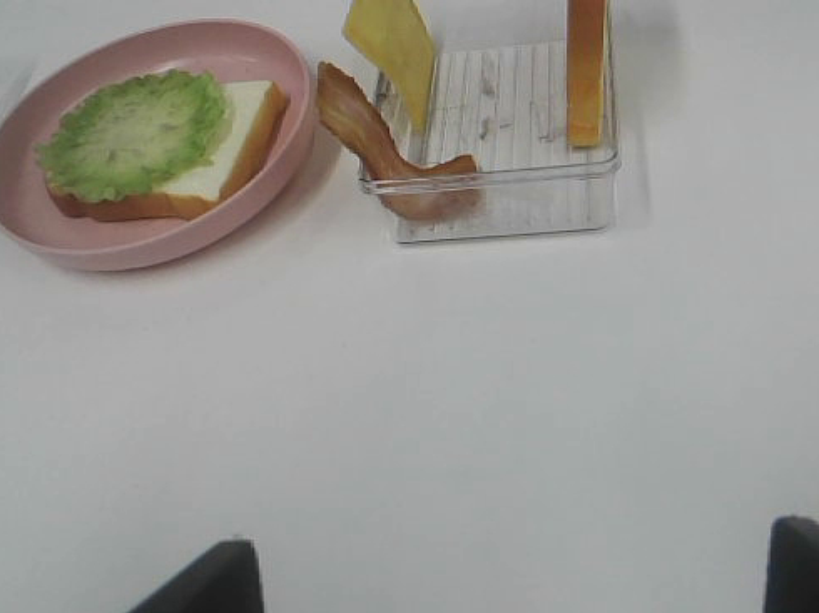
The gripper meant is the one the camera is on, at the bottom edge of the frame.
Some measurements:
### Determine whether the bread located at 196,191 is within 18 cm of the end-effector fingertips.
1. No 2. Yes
1

